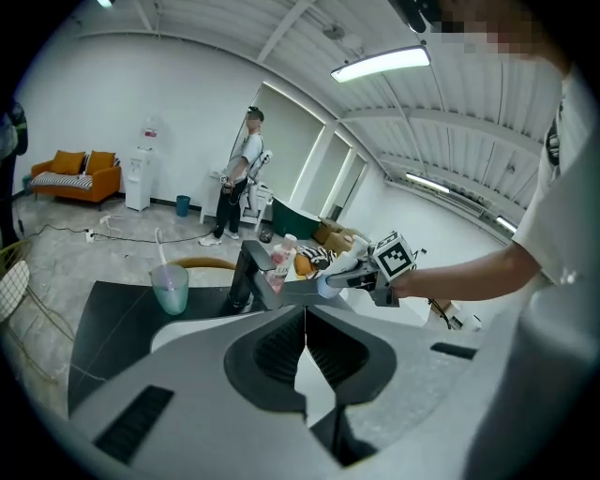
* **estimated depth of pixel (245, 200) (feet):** 6.7
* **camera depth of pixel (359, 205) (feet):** 13.7
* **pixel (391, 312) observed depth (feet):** 4.0
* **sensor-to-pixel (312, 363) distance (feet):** 1.0
